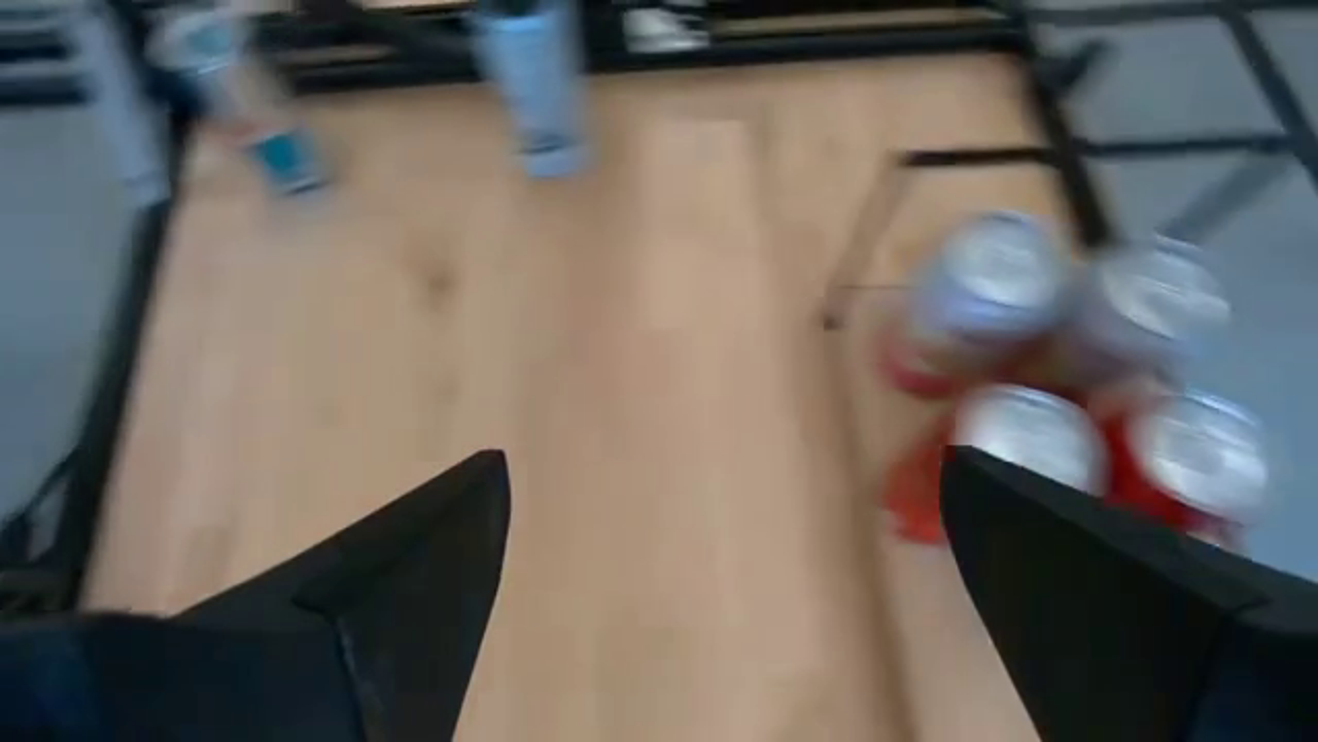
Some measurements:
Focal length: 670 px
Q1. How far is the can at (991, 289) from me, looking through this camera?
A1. 0.314 m

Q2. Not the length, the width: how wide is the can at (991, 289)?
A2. 0.062 m

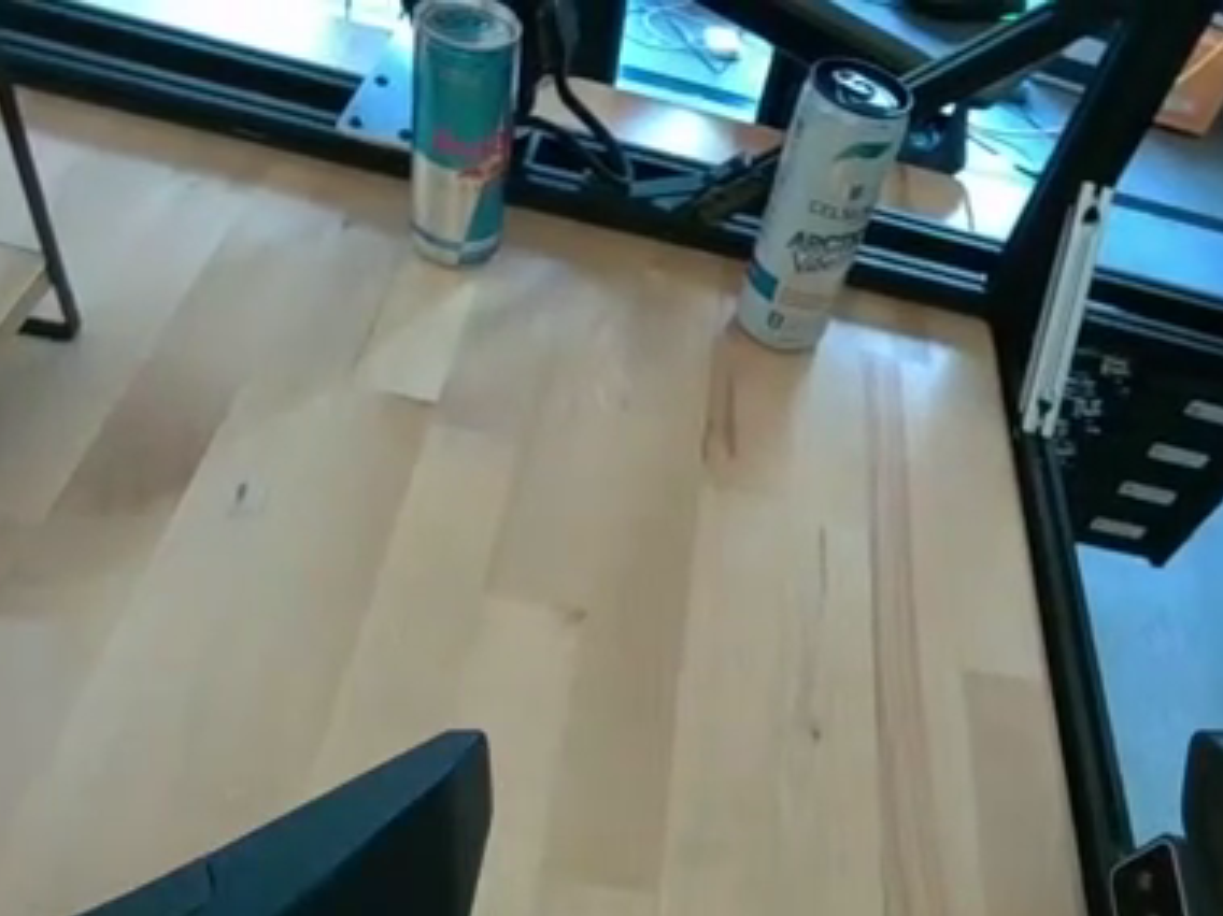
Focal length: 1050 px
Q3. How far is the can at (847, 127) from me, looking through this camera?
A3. 0.524 m

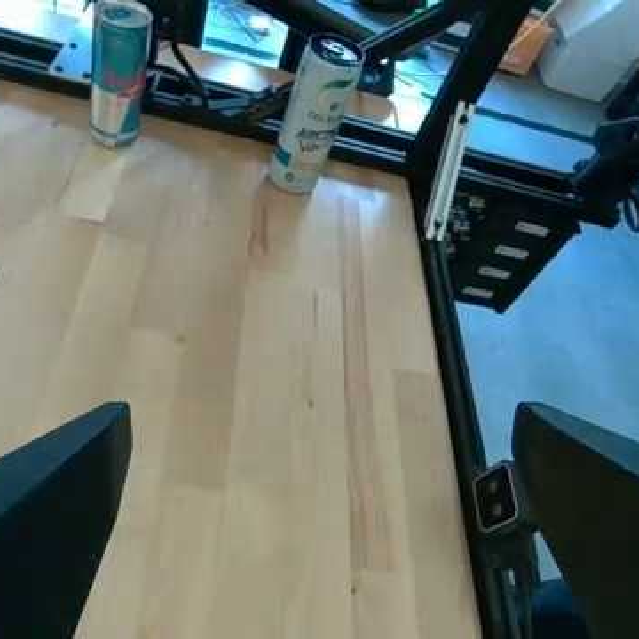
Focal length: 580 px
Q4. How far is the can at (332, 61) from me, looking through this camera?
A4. 0.523 m

